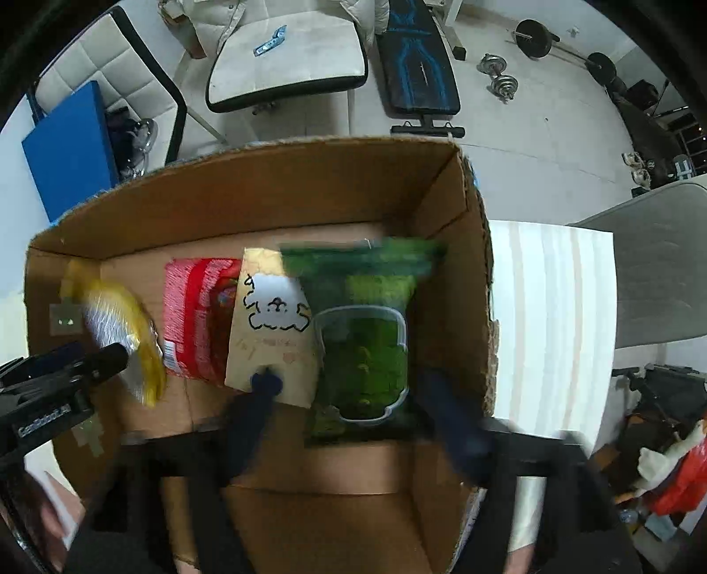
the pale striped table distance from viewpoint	21.2 centimetres.
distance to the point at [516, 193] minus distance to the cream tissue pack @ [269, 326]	78.0 centimetres.
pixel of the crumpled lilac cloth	No crumpled lilac cloth visible.
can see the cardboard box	True.
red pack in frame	True.
